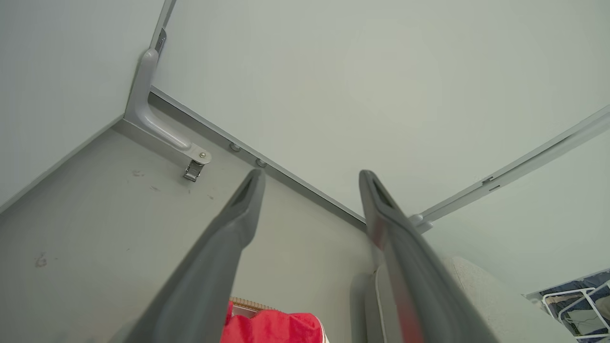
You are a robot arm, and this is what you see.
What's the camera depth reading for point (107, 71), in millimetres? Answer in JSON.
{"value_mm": 357}
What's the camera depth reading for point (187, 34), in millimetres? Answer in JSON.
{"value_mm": 514}
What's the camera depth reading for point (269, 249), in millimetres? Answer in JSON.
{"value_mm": 639}
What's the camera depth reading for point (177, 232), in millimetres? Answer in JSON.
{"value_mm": 512}
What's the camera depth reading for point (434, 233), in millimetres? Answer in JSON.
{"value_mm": 921}
